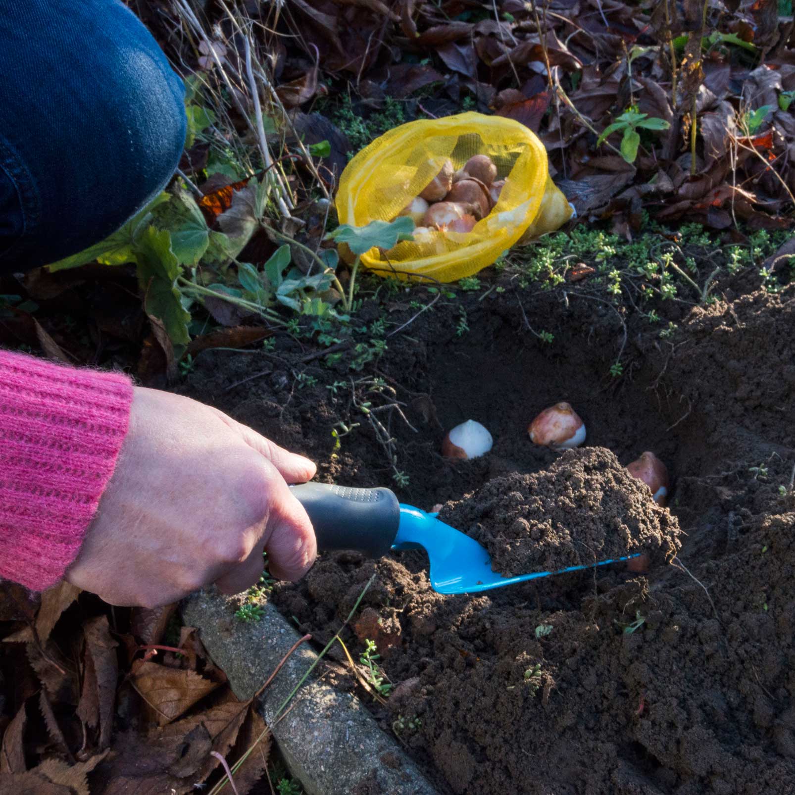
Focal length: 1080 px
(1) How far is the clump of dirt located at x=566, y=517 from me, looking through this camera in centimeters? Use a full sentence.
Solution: In camera coordinates, the clump of dirt located at x=566, y=517 has a depth of 67.0 cm.
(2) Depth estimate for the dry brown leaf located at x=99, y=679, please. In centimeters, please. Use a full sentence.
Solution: From where the picture was taken, the dry brown leaf located at x=99, y=679 is about 70.2 cm away.
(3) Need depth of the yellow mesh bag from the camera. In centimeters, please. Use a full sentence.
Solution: The yellow mesh bag has a depth from the camera of 101.8 cm.
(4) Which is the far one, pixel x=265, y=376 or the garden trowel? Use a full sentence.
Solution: Comparing how far pixel x=265, y=376 and the garden trowel are from the camera, the farther is pixel x=265, y=376.
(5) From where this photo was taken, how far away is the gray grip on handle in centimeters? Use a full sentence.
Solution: The gray grip on handle is at a depth of 63.9 cm.
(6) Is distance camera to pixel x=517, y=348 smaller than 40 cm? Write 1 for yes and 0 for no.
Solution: 0
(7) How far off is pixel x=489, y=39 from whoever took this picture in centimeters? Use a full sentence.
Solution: The camera depth at pixel x=489, y=39 is 121.7 cm.
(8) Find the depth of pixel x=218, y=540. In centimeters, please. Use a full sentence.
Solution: Pixel x=218, y=540 appears at a camera distance of 54.9 cm.
